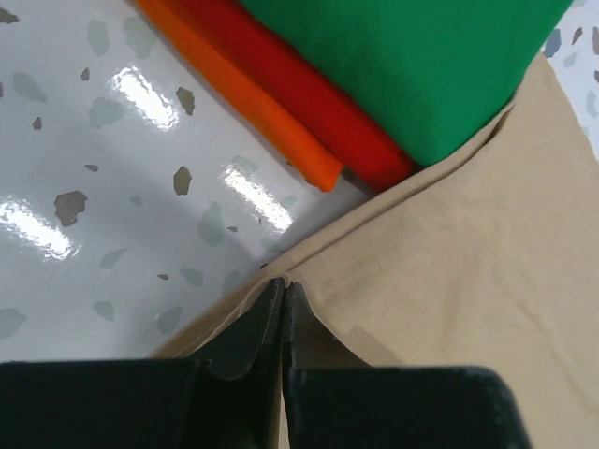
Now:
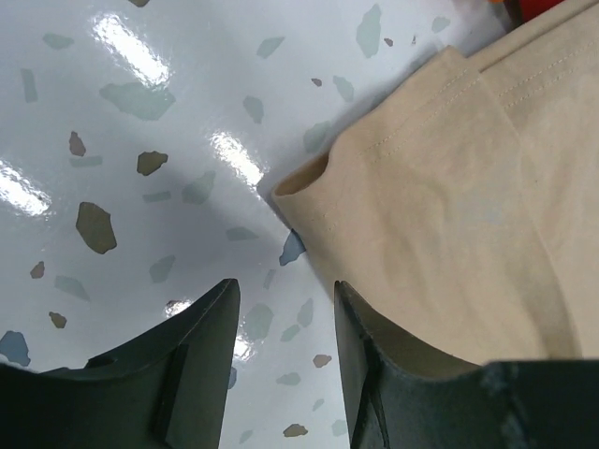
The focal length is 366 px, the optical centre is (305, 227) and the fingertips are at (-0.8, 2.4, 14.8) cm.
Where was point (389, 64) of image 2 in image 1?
[239, 246]
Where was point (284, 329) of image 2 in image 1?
out of view
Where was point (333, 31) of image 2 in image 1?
[174, 233]
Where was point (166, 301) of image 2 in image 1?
out of view
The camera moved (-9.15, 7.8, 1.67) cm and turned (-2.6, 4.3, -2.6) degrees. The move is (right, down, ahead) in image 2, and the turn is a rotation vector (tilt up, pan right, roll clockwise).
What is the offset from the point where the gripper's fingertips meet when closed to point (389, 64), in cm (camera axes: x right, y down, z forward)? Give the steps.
Same point in image 1: (239, 246)
Lens distortion: small
With the camera's turn undone = (239, 246) rotated by (2.6, -4.3, 2.6) degrees = (210, 226)
Disparity in x = 210 - 389 = -179 px
Pixels from centre = 210 - 305 = -95 px
Depth = (focal length * move right - pixels from centre * move ahead) / disparity = (366 * (-9.15) - (-95) * 1.67) / (-179) = (-3348.9 - (-158.65)) / (-179) = -3190.25 / (-179) = 17.8 cm
Right of the camera = (x - centre x) * depth / focal length = (389 - 305) * 17.8 / 366 = 4.1 cm
Down from the camera = (y - centre y) * depth / focal length = (64 - 227) * 17.8 / 366 = -7.9 cm
From the fingertips = (right, down, depth) - fingertips = (4.1, -7.9, 17.8) - (-0.8, 2.4, 14.8) = (4.9, -10.3, 3.0) cm
Would the fingertips close on that exact spot? no
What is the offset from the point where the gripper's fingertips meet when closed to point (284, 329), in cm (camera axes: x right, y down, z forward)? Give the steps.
Same point in image 1: out of view, so can't triangulate
Estimated depth ≈ 18.5 cm
Right of the camera = (x - centre x) * depth / focal length = (284 - 305) * 18.5 / 366 = -1.1 cm
Down from the camera = (y - centre y) * depth / focal length = (329 - 227) * 18.5 / 366 = 5.2 cm
From the fingertips = (right, down, depth) - fingertips = (-1.1, 5.2, 18.5) - (-0.8, 2.4, 14.8) = (-0.3, 2.8, 3.7) cm
Would the fingertips close on that exact spot? no
